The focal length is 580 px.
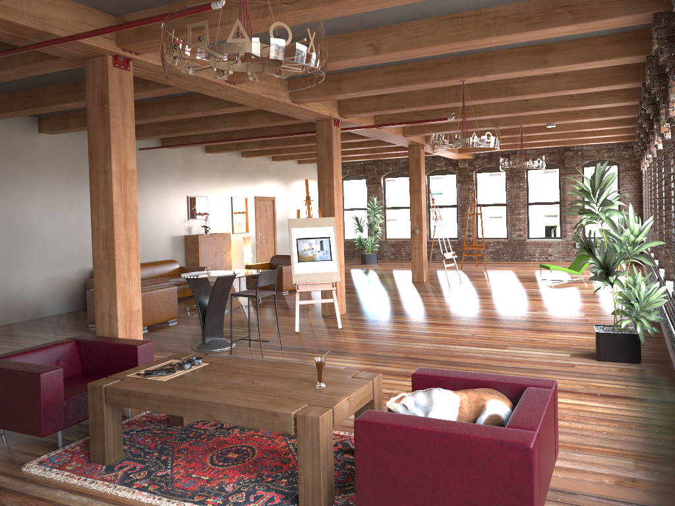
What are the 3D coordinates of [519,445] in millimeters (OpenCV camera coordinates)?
(802, 967, 2570)

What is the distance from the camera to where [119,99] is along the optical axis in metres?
5.24

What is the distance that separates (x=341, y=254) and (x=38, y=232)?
16.9 ft

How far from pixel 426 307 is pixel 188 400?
6.71m

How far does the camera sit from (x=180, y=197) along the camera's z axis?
1305 centimetres

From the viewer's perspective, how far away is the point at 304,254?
27.3ft

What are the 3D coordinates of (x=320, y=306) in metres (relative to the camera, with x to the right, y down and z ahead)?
(-0.31, 1.40, 10.22)

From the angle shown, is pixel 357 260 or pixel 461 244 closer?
pixel 461 244

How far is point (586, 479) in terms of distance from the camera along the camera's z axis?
3488mm

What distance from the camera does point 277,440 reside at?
165 inches

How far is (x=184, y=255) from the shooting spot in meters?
13.1

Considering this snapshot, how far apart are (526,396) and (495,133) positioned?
3957 mm

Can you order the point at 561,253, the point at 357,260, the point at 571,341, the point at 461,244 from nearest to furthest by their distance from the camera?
1. the point at 571,341
2. the point at 561,253
3. the point at 461,244
4. the point at 357,260

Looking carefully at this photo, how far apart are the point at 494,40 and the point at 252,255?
11.2 metres

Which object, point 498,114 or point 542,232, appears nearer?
point 498,114

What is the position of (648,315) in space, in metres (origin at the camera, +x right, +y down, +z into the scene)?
(3.05, 0.88, 5.72)

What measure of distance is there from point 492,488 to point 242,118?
26.6 ft

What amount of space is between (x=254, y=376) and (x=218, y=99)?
524 cm

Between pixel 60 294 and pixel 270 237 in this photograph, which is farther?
pixel 270 237

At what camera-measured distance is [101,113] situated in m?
5.18

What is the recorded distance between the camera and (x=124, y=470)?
3.76m

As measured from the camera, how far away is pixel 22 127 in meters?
9.62

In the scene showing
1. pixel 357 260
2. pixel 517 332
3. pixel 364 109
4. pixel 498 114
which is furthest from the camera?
pixel 357 260
